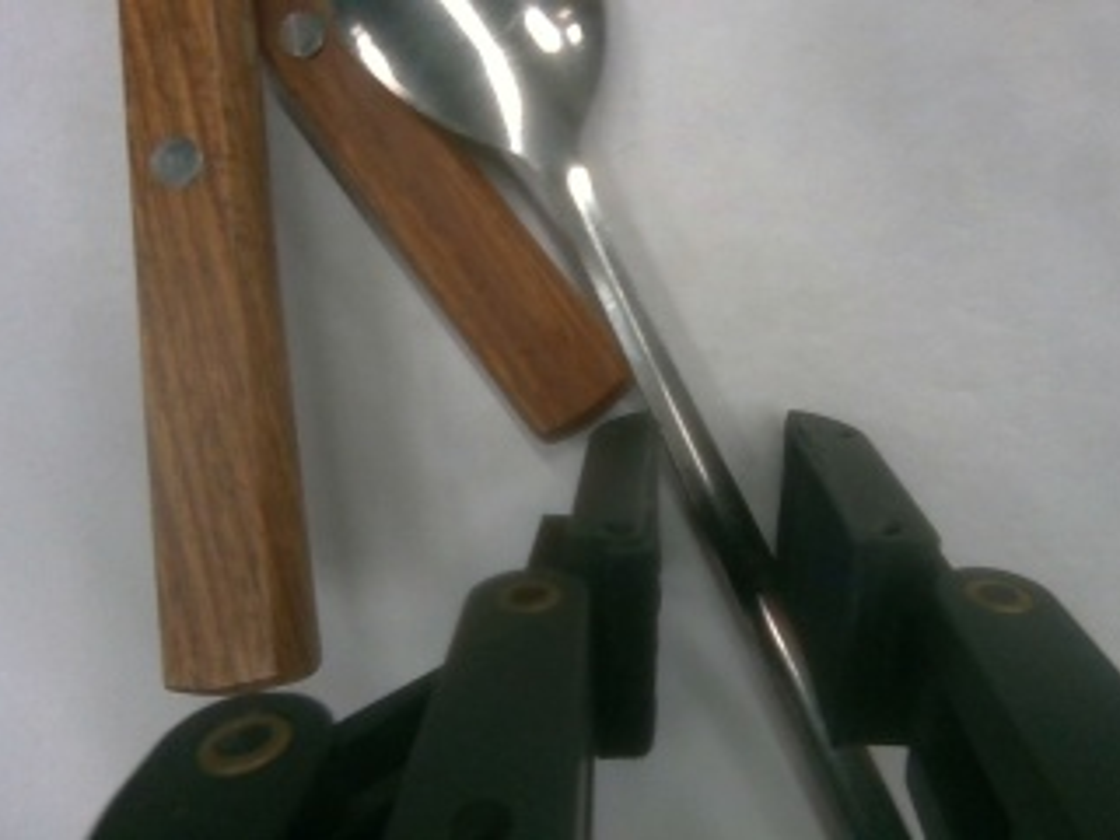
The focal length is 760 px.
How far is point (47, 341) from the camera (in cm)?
11.0
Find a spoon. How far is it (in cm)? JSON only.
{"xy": [491, 61], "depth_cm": 10.0}
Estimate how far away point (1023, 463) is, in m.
0.11
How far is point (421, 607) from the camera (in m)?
0.11
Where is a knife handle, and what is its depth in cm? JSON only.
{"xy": [239, 635], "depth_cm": 8.6}
